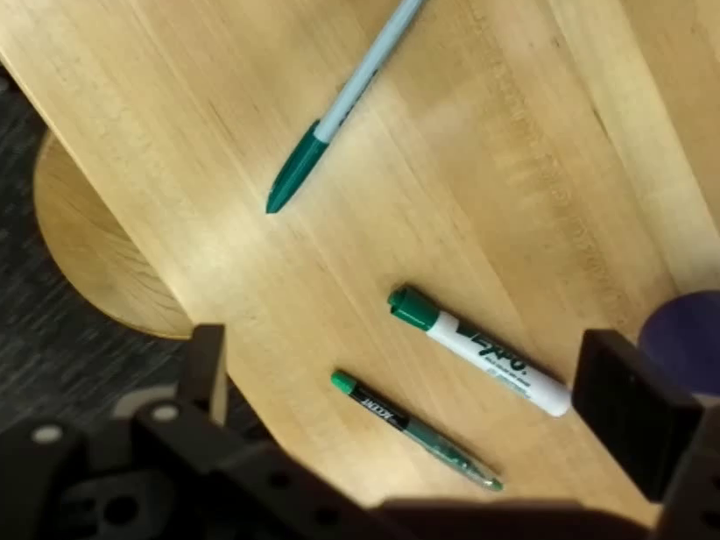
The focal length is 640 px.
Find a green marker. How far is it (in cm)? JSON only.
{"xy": [431, 440], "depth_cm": 41.1}
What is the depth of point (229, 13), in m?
0.329
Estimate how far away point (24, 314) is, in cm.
175.3
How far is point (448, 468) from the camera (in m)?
0.432
